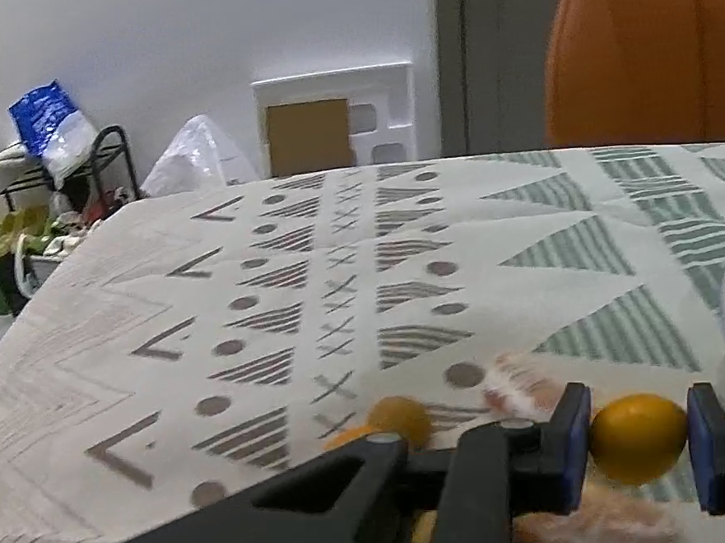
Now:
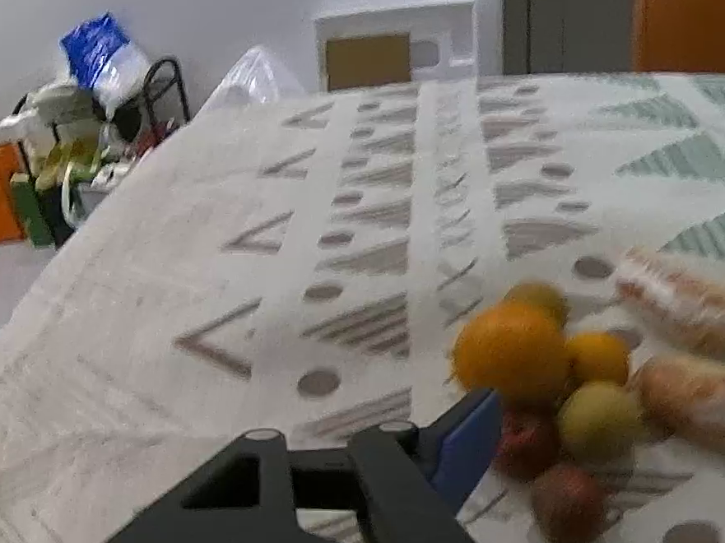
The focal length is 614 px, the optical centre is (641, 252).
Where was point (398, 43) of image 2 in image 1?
[337, 108]
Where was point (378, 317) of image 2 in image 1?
[261, 431]
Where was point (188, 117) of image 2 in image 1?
[135, 185]
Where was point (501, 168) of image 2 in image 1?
[389, 266]
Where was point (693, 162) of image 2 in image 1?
[580, 250]
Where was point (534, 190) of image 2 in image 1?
[416, 291]
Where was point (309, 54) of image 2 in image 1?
[250, 121]
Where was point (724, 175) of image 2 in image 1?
[610, 263]
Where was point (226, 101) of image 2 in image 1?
[168, 172]
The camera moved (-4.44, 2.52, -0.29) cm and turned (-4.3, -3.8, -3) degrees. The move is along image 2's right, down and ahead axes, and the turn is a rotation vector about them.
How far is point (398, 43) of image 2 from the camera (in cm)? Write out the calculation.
In image 1: (337, 108)
Lens distortion: too large to triangulate
Depth by eye ≈ 147.8 cm
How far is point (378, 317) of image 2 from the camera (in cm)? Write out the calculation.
In image 1: (261, 431)
Lens distortion: too large to triangulate
Depth by eye ≈ 24.2 cm
